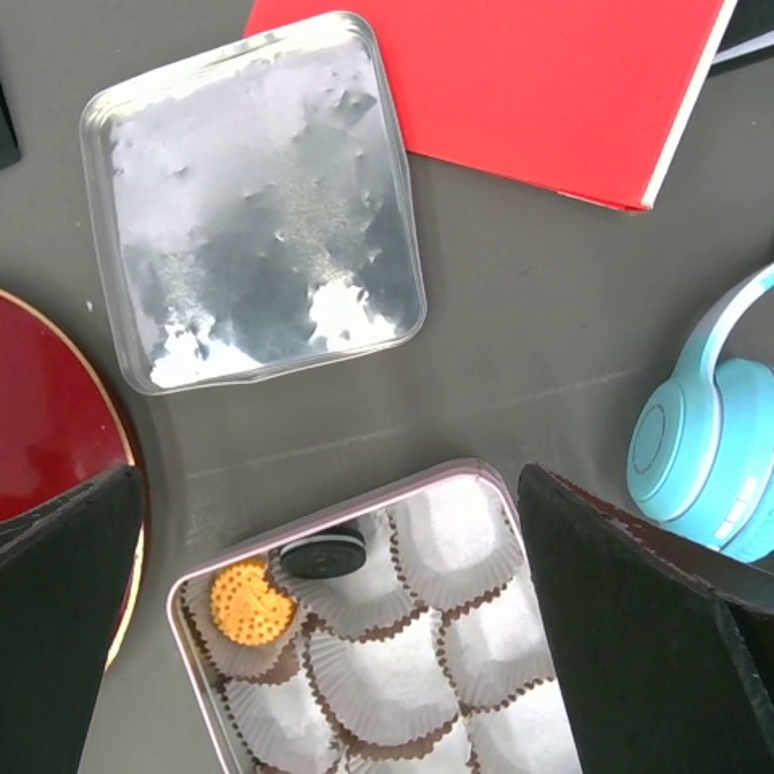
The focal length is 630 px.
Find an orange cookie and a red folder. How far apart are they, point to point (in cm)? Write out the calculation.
Orange cookie: at (253, 613), depth: about 35.2 cm
Red folder: at (561, 95), depth: about 30.7 cm
Gap in the image plane: about 31.1 cm
Depth gap = 35.2 - 30.7 = 4.5 cm
Total distance = sqrt(gap in the image plane^2 + depth gap^2) = sqrt(31.1^2 + 4.5^2) = 31.4 cm
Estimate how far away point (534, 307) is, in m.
0.34
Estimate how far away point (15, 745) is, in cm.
9.0
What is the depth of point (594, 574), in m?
0.11
